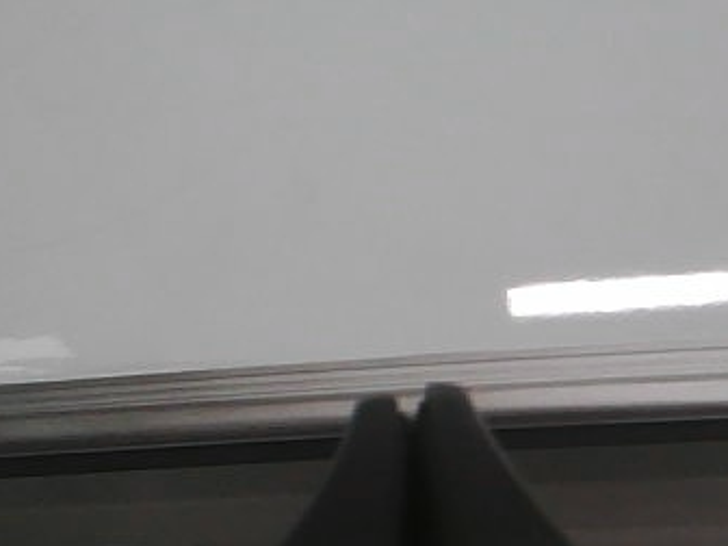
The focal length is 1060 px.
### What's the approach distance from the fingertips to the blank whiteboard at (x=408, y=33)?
221mm

